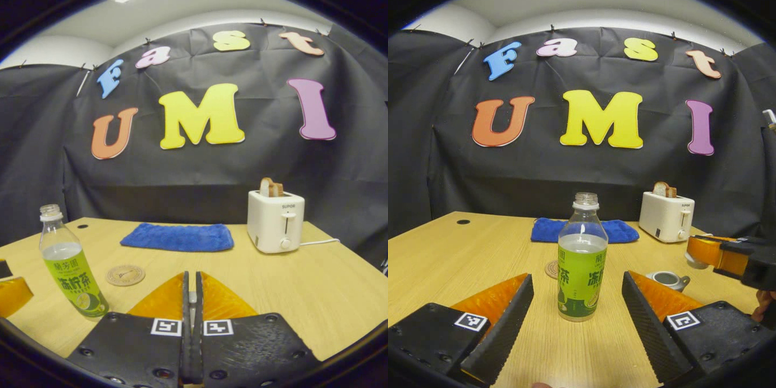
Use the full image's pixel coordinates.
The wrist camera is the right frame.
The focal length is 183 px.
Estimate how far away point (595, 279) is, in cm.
18.2
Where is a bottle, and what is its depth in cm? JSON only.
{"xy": [581, 267], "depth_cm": 17.5}
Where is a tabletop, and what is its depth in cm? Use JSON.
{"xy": [451, 260], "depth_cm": 31.4}
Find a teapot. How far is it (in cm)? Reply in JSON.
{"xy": [667, 279], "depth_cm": 21.7}
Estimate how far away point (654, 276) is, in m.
0.227
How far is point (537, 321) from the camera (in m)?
0.198
